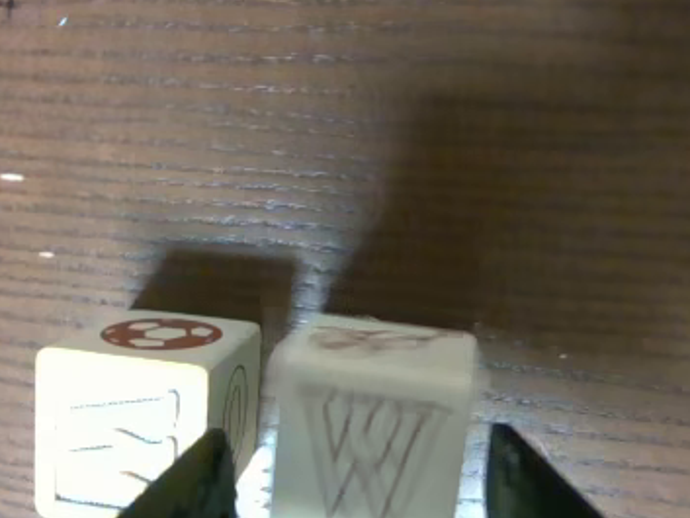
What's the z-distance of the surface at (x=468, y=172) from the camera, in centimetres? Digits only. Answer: 11.8
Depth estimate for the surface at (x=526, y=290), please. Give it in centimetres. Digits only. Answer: 11.9
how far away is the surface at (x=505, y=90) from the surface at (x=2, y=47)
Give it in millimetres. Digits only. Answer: 102
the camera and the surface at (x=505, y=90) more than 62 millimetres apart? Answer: yes
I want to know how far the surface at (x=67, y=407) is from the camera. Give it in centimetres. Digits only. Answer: 10.3
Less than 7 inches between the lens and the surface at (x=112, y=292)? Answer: yes
